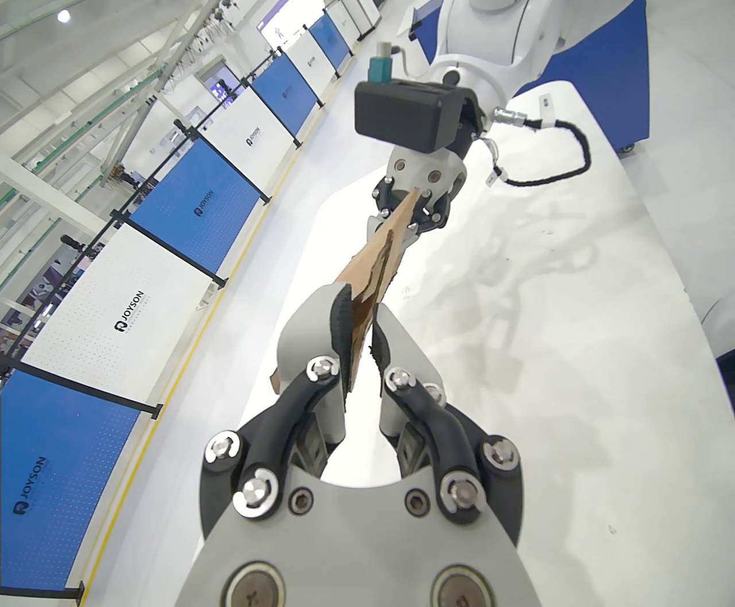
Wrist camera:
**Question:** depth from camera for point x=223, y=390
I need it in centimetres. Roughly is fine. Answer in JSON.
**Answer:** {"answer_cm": 189}

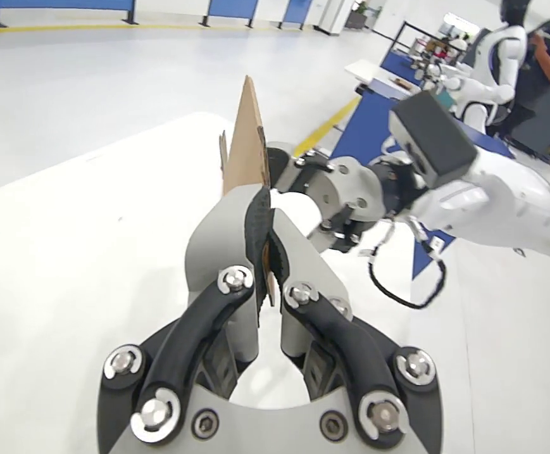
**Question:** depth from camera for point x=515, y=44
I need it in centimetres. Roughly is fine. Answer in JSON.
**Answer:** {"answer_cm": 170}

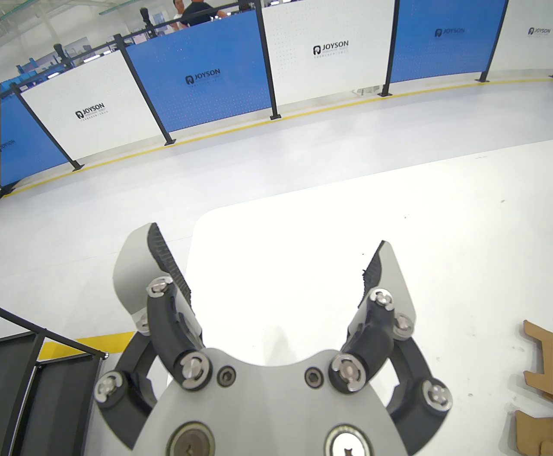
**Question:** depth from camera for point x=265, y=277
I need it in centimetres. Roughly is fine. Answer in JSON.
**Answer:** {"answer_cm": 31}

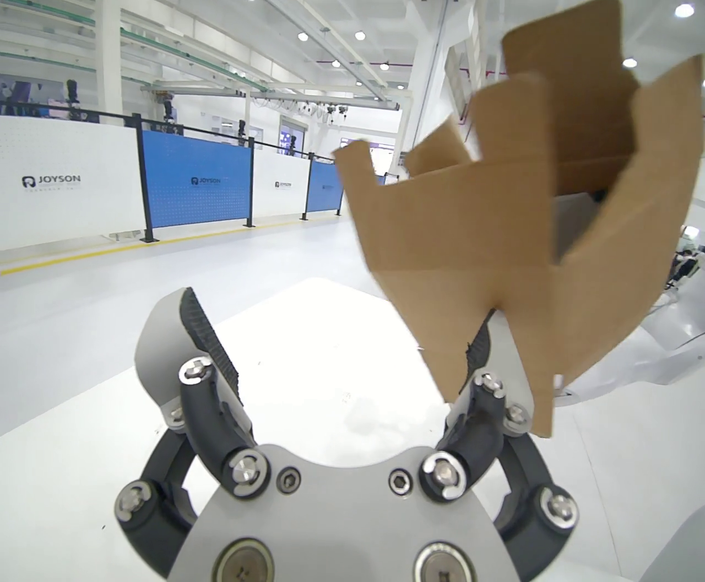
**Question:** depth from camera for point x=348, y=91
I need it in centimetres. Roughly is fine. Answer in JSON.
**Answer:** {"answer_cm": 620}

